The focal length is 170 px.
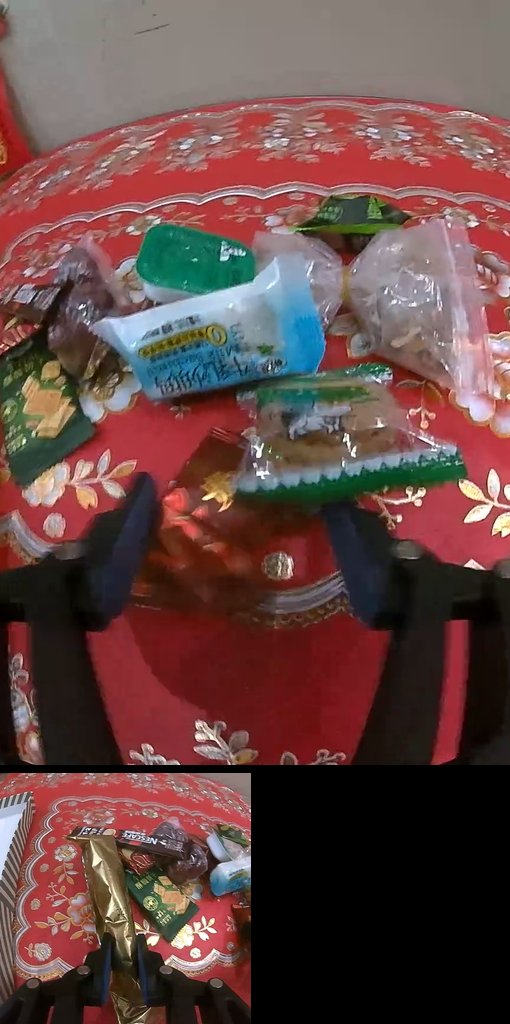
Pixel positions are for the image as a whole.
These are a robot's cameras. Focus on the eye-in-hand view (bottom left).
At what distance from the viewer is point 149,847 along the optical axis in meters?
0.16

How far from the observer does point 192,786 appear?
0.36 meters

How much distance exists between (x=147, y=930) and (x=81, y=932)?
0.06 m

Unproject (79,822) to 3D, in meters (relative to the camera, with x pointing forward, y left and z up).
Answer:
(0.211, 0.064, 0.106)

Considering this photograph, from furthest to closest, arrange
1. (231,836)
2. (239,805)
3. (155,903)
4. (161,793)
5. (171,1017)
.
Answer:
(239,805) > (161,793) > (231,836) > (155,903) > (171,1017)

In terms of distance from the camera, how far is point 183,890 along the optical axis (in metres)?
0.18

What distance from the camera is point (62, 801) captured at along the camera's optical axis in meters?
0.23

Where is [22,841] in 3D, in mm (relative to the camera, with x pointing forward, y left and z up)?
(164, 123, 68)

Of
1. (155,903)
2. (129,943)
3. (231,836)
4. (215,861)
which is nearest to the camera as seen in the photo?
(129,943)

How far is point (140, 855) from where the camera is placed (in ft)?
0.54

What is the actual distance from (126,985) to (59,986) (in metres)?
0.05

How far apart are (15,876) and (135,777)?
348 millimetres

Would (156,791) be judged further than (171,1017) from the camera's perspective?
Yes

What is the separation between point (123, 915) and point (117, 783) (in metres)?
0.31

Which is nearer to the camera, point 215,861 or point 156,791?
point 215,861

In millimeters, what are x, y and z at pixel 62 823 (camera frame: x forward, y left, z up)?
(206, 88, 105)

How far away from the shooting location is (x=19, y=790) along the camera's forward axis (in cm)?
24.7

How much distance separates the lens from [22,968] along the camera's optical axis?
0.387 feet

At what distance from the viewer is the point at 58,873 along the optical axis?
6.62 inches

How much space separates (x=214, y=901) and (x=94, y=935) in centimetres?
14.7

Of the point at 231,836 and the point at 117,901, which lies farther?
the point at 231,836

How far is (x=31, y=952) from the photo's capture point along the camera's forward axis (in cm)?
12.7

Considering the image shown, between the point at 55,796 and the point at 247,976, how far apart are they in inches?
15.77
